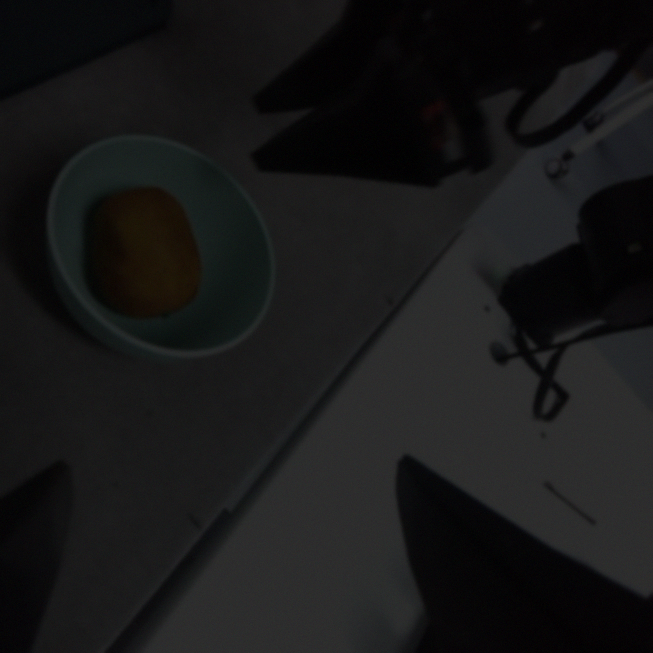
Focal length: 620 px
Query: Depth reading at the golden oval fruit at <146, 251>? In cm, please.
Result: around 30.7 cm
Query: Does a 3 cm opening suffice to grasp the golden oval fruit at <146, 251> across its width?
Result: nope
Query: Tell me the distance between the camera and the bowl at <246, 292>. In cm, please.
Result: around 33.8 cm
